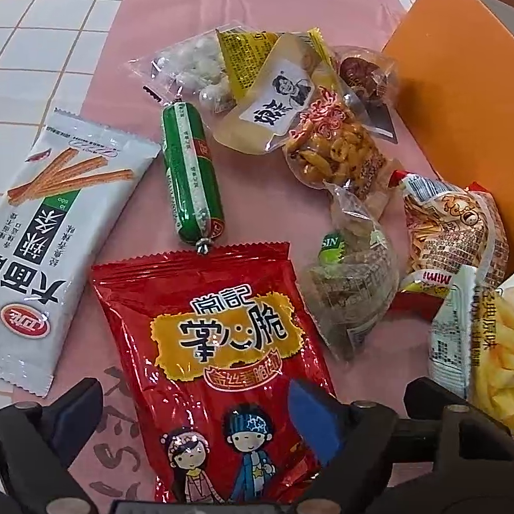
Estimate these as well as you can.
<question>Would the green sausage be too wide for fingers opened to 0.04 m? Return a boolean.</question>
<answer>False</answer>
<question>Could you check if the white noodle-stick packet is to the left or right of the green sausage in this image?</question>
<answer>left</answer>
<question>To get to the red snack bag located at column 217, row 337 in this view, which way must the white noodle-stick packet slide, left or right?</question>
<answer>right</answer>
<question>Compared with the face label, is the green sausage further right or left in the photo?</question>
<answer>left</answer>
<question>Compared to the white noodle-stick packet, which way vertically is the face label in the image, down or up?</question>
<answer>up</answer>
<question>In the displayed image, does the white noodle-stick packet lie down or up relative to the red snack bag located at column 217, row 337?</question>
<answer>up</answer>
<question>Picture-wise, does getting the green sausage to the red snack bag located at column 217, row 337 require moving it down or up?</question>
<answer>down</answer>
